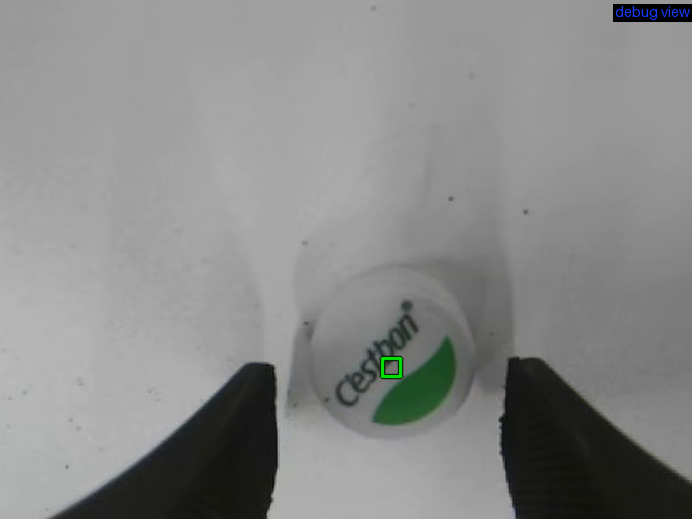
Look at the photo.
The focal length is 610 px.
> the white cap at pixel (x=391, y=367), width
3 cm.
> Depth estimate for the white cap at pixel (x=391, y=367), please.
11 cm.
